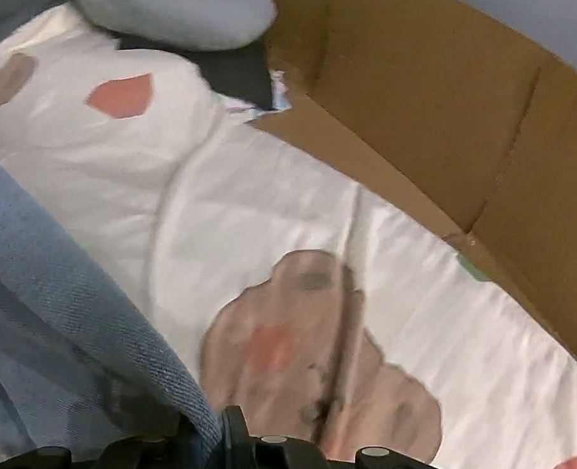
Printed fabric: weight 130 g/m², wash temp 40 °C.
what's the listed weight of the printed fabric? 130 g/m²
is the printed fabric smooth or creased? creased
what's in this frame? A white sheet with brown and red printed shapes, with blue-grey fabric on the left, brown cardboard at the upper right and black hardware along the bottom edge.
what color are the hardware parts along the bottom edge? black
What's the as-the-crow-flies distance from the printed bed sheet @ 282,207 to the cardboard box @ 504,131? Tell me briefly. It comes to 23.1cm.
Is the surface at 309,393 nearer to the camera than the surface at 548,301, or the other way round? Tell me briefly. the surface at 309,393
